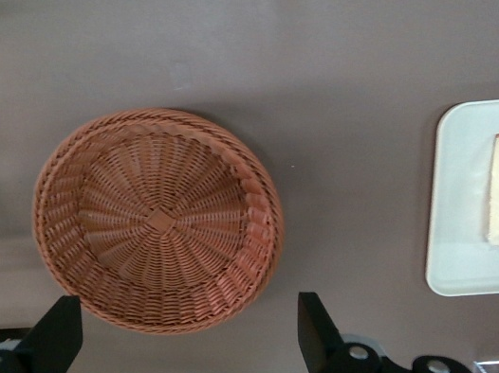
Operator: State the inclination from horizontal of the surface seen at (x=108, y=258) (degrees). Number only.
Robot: 27
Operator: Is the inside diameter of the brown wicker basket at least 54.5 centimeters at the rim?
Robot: No
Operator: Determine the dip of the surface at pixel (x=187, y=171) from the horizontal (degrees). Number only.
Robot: 5
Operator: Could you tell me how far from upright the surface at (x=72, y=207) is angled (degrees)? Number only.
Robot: 38
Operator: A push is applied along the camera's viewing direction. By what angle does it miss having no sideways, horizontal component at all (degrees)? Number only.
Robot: 21
